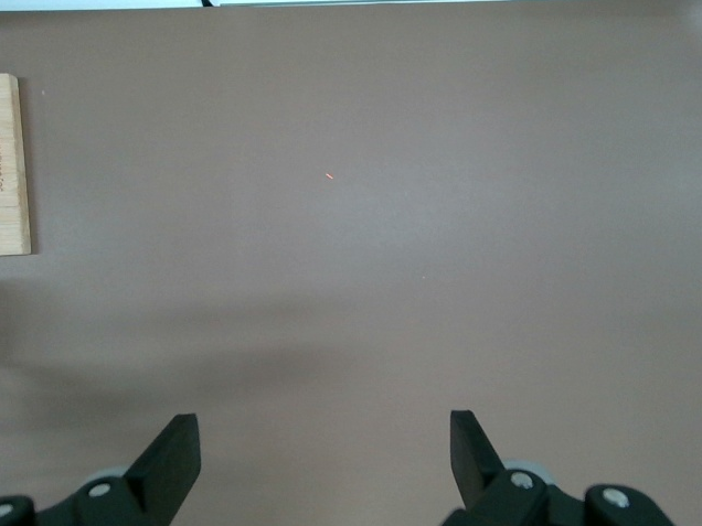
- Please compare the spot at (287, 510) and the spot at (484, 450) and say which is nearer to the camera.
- the spot at (484, 450)
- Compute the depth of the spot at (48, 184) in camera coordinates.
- ~0.576 meters
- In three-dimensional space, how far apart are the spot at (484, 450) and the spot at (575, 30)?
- ~0.679 meters
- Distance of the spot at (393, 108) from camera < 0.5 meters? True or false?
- false
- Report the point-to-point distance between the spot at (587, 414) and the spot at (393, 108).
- ~0.524 meters
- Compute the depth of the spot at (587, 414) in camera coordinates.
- ~0.618 meters
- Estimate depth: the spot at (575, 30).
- ~0.601 meters
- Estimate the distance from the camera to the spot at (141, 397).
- ~0.590 meters
